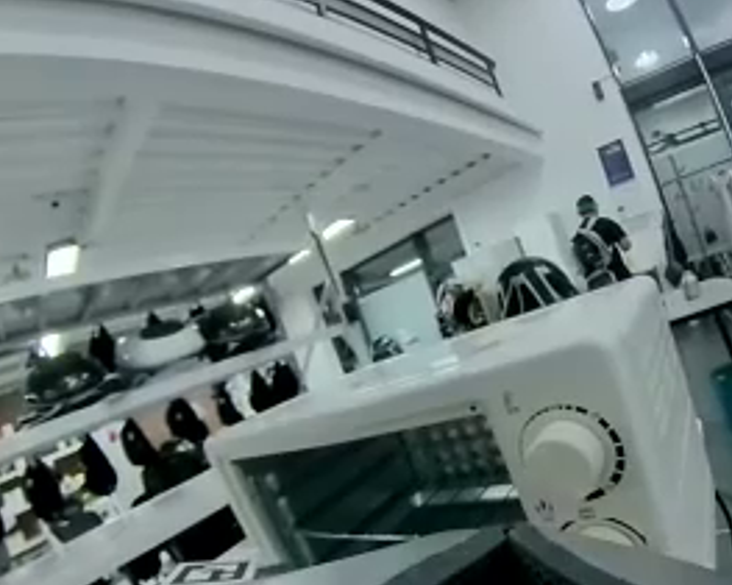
Say which is nearer to the lens: the surface at (243,344) or the oven at (460,438). Answer: The oven at (460,438), by the look of it.
Say which is nearer to the lens: the surface at (627,383) or the surface at (502,260). Answer: The surface at (627,383), by the look of it.
Say which is nearer to the lens: the surface at (610,57) or the surface at (338,68). Answer: The surface at (338,68), by the look of it.
Say which is nearer to the lens: the surface at (263,37) or the surface at (521,121). Answer: The surface at (263,37), by the look of it.
Could you work out the distance between the oven at (460,438) and the surface at (243,344) in metres? Answer: About 1.32 m apart.
